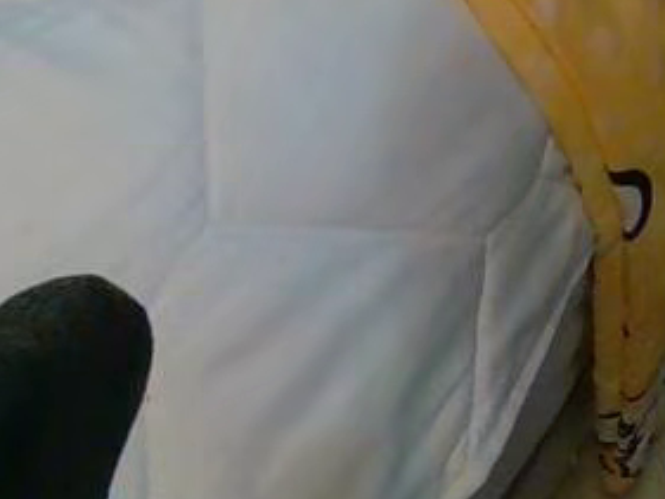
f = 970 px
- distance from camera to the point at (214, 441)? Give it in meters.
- The depth is 0.286m.
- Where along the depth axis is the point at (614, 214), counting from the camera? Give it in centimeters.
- 36.8cm, roughly.
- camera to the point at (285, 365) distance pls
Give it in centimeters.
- The point at (285, 365) sits about 29.3cm away.
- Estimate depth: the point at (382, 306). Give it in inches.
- The point at (382, 306) sits about 12.0in away.
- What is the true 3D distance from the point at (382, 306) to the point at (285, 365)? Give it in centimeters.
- 3.6cm
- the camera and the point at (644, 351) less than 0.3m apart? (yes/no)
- No.
